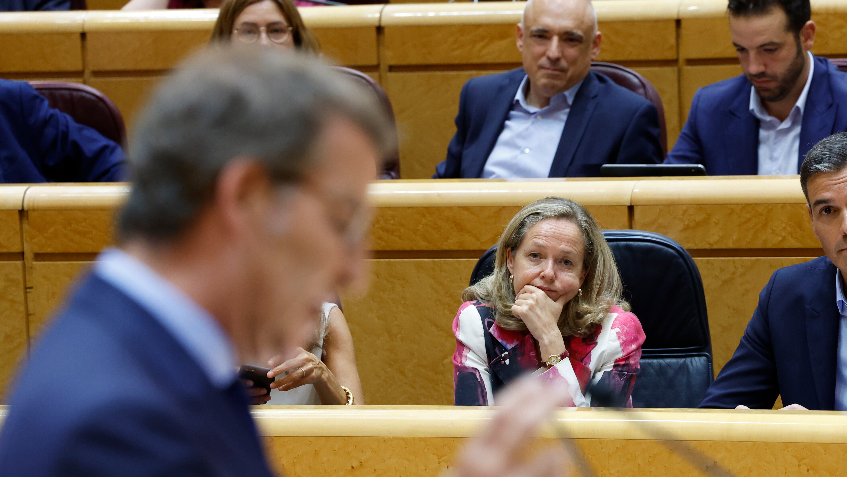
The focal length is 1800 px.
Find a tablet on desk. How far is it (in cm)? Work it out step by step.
Location: (649, 171)
Opposite edges: (599, 172), (706, 171)
Apparent span = √((706 − 599)² + (172 − 171)²) = 107 px
Actual span ≈ 23.0 cm
Distance = focal length × actual span / apparent span = 1800 × 23.0 / 107 = 386.9 cm
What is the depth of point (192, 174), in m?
1.588
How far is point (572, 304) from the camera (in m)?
3.471
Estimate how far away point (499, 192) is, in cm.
383.1
